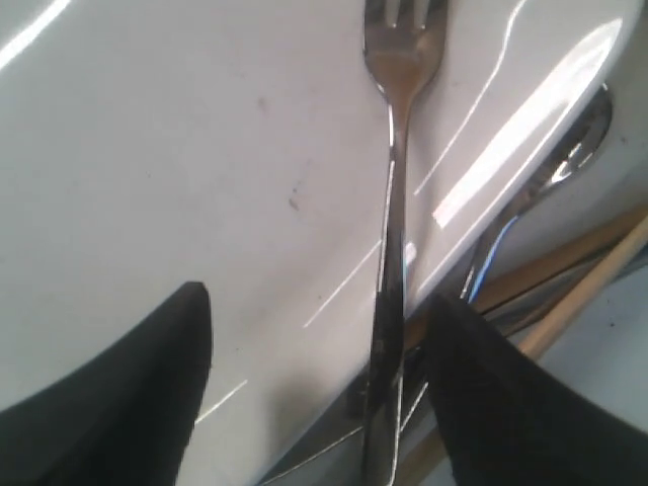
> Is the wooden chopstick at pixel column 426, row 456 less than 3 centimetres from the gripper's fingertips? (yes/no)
no
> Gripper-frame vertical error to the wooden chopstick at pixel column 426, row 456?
down by 4.3 centimetres
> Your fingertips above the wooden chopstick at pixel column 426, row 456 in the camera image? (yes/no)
yes
